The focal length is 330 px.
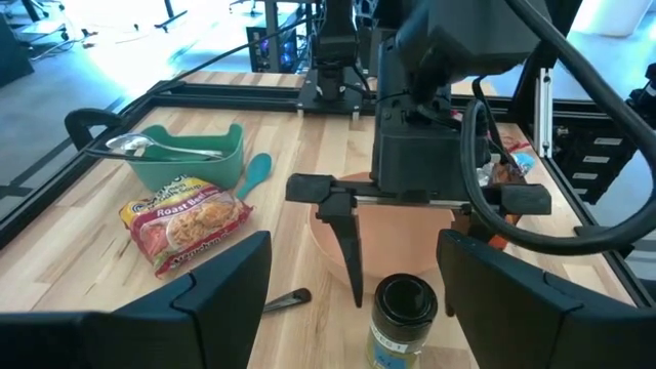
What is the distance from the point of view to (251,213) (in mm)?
448

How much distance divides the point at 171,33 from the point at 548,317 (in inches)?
187.46

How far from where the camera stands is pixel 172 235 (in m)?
0.360

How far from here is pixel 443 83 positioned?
21.4cm

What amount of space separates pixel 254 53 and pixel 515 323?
2.702m

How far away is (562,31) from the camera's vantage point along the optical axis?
1.712ft

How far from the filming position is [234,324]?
74 mm

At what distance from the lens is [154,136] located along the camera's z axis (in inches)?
19.75

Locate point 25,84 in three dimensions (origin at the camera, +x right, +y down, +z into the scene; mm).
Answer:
(-2696, -912, 2903)

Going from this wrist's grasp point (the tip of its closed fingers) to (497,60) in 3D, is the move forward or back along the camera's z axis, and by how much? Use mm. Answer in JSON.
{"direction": "forward", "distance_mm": 60}

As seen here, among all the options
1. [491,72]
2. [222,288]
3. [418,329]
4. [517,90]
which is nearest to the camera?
[222,288]

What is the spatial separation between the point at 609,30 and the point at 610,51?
47.4 centimetres

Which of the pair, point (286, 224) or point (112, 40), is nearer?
point (286, 224)

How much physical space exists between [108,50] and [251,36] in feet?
6.947

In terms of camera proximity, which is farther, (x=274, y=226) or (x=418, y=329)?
(x=274, y=226)

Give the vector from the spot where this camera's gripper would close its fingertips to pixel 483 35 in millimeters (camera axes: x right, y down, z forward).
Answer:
(67, -96, 57)

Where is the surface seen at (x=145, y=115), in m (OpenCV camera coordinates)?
(-0.367, -0.144, 0.654)

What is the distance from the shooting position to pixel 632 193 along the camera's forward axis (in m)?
1.736

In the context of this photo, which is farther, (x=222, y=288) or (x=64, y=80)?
(x=64, y=80)

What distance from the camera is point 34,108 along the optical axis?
2.563 metres

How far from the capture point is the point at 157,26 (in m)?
4.152

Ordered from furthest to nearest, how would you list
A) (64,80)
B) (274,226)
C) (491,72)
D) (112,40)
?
(112,40) > (64,80) > (274,226) > (491,72)

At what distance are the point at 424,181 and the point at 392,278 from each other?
9.7 cm

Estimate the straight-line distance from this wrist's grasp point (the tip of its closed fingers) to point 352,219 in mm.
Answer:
129

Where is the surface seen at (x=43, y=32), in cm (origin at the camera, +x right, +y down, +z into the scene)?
(-320.0, -173.6, 366.8)

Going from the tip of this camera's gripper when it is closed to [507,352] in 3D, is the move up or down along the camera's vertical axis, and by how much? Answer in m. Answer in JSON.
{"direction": "down", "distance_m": 0.018}

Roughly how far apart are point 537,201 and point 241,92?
62.9 cm
